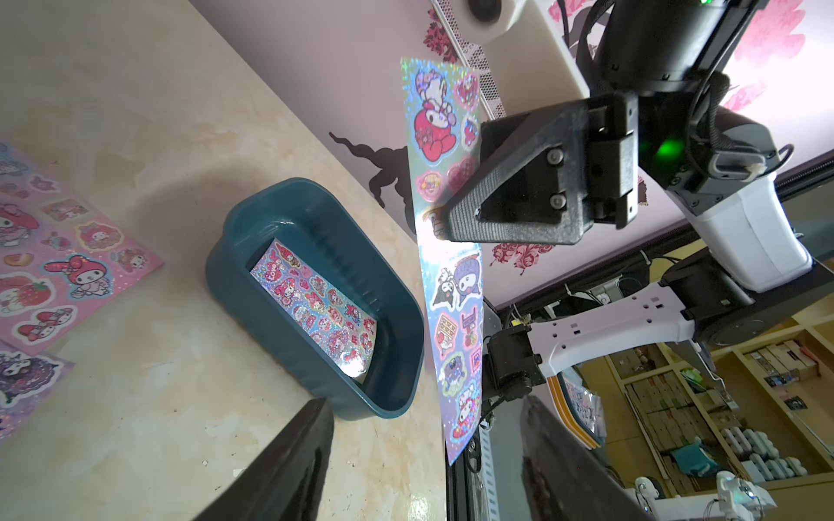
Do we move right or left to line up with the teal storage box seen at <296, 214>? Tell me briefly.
Left.
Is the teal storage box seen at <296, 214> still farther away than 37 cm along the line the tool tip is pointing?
no
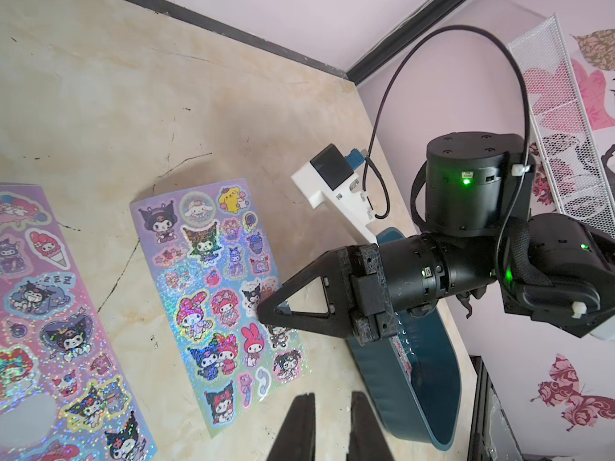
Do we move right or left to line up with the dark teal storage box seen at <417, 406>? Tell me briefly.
Right.
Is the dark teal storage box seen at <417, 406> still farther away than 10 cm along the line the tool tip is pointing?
yes
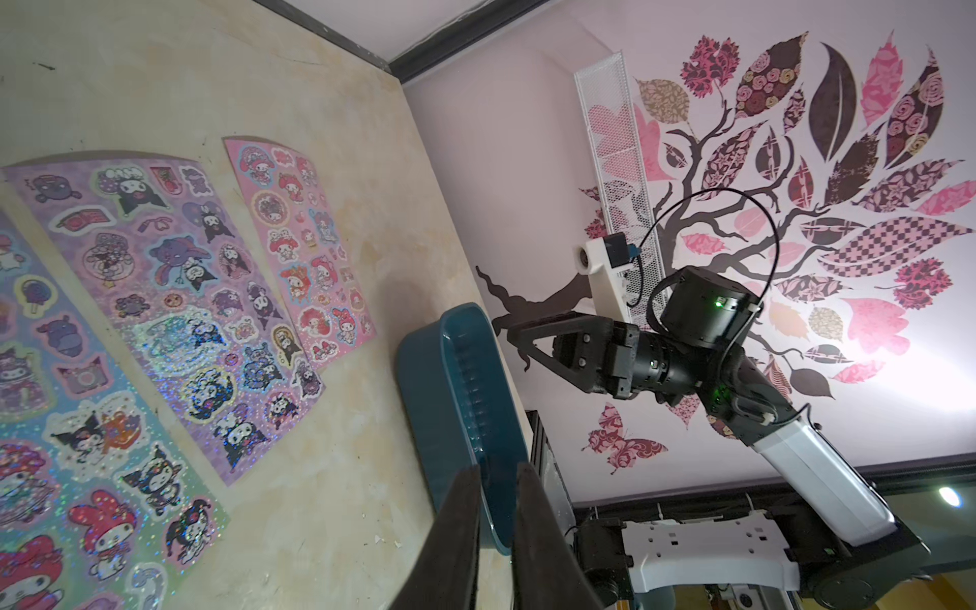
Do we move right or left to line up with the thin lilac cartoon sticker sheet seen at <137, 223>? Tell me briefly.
Left.
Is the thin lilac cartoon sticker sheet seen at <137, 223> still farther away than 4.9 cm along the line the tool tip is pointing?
yes
